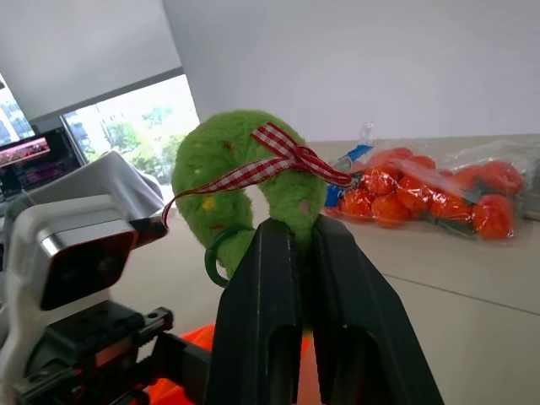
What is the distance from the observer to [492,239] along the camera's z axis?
0.310 metres

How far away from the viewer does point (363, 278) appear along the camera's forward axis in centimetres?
6.7

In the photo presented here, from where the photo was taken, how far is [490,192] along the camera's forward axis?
340mm

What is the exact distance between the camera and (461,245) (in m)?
0.316

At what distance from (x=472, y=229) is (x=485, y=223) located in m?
0.015

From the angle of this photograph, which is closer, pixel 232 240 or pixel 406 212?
pixel 232 240

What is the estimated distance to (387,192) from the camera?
39.9 cm

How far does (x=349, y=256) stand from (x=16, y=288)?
0.135m

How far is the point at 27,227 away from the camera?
5.07 inches

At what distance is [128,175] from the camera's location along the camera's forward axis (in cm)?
111.2

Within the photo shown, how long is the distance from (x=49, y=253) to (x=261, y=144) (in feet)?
0.311

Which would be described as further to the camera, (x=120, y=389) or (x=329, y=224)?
(x=120, y=389)

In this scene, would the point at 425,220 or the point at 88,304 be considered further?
the point at 425,220

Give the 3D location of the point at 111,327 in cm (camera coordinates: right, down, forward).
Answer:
(-7.2, 5.8, 15.6)

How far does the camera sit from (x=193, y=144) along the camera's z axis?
0.110 meters

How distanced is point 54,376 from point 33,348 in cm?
2.3

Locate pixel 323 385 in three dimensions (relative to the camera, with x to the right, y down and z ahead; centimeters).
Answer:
(1.2, 3.7, 6.9)

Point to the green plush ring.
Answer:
[237, 169]
